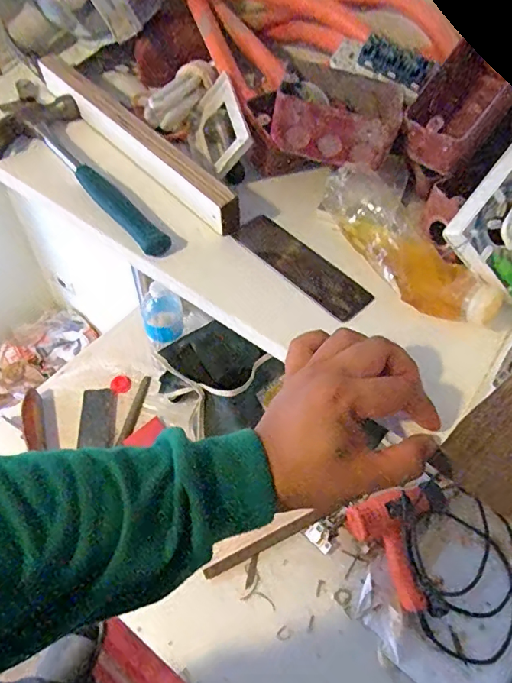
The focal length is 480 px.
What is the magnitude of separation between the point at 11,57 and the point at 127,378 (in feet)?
2.04

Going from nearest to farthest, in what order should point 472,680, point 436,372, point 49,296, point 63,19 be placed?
point 436,372 → point 63,19 → point 472,680 → point 49,296

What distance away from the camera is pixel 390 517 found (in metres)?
0.85

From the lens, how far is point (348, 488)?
0.961 feet

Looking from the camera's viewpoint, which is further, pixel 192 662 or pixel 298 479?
pixel 192 662

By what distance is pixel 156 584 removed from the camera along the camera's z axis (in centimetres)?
28.9

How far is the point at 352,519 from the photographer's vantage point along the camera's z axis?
2.831ft

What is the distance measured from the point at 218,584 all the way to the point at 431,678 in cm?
36.1

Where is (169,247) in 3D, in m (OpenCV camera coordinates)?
(-0.074, -0.080, 0.410)

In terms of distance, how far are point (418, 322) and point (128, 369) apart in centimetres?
77.5

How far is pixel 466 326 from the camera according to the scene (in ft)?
1.21

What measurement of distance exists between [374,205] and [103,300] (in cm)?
162.5

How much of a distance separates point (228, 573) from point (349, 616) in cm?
21.1

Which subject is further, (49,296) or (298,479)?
(49,296)

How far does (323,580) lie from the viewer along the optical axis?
2.729 feet

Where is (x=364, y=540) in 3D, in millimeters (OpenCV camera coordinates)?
(191, 352, 852)

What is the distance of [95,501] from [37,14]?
547 millimetres

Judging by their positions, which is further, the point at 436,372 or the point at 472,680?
the point at 472,680

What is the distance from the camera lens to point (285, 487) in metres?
0.29

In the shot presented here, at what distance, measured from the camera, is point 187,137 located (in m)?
0.50

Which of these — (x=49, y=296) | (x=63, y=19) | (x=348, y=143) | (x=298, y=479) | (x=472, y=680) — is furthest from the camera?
(x=49, y=296)

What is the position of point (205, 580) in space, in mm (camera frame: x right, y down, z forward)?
(-85, 406, 819)

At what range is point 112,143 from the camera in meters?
0.52
